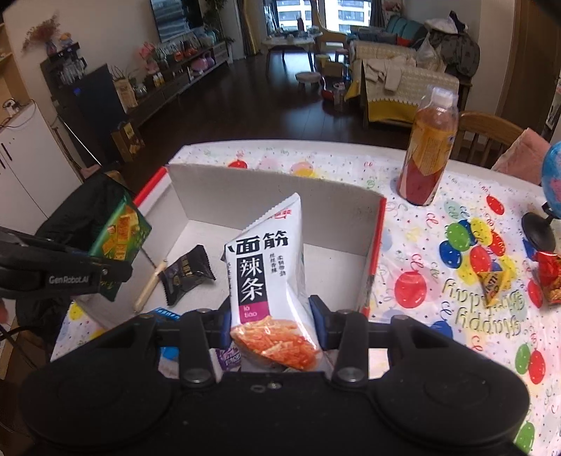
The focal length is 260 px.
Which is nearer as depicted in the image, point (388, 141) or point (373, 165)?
point (373, 165)

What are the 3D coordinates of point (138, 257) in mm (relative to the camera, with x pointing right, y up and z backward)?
(-175, -23, -301)

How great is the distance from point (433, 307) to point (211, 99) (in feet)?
9.509

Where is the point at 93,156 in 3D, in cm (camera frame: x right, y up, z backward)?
(-151.4, 68.3, -170.8)

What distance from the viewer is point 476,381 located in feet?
0.142

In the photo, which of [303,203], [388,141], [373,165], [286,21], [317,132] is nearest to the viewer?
[303,203]

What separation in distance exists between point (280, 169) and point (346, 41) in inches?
148.68

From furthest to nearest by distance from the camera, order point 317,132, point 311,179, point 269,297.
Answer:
point 317,132, point 311,179, point 269,297

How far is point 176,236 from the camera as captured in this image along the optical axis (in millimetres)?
368

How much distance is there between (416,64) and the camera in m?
1.410

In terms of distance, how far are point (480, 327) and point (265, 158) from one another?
446 mm

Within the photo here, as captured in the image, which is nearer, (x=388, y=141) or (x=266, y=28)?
(x=388, y=141)

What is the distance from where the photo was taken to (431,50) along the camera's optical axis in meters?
1.256

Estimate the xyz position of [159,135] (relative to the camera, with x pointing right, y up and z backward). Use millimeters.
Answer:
(-1084, 966, -2125)

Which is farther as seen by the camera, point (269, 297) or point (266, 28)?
point (266, 28)

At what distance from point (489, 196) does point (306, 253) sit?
372 millimetres

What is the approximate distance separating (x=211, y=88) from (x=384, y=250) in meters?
3.220

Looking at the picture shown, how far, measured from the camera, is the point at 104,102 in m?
1.548

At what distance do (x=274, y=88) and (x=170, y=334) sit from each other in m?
2.941

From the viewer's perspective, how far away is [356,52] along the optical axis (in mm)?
1831

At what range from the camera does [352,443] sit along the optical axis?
36mm

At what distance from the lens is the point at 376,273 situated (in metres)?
0.305

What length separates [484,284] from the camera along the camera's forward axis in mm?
264
